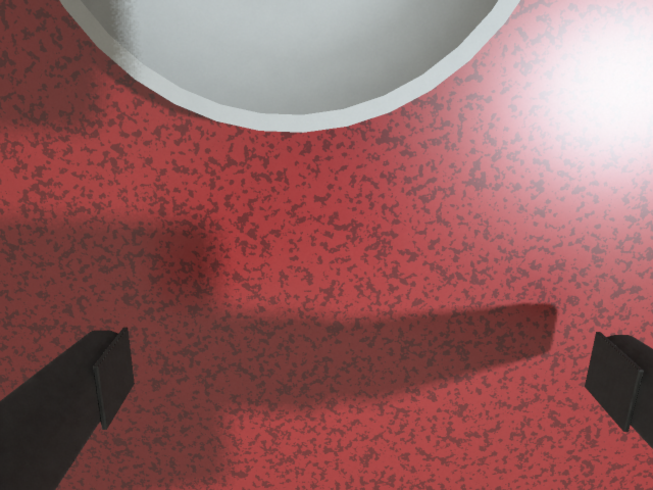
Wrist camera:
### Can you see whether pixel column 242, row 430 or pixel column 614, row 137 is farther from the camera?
pixel column 242, row 430

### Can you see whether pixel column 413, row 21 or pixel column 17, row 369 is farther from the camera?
pixel column 17, row 369

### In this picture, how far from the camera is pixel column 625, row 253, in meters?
~0.112 m

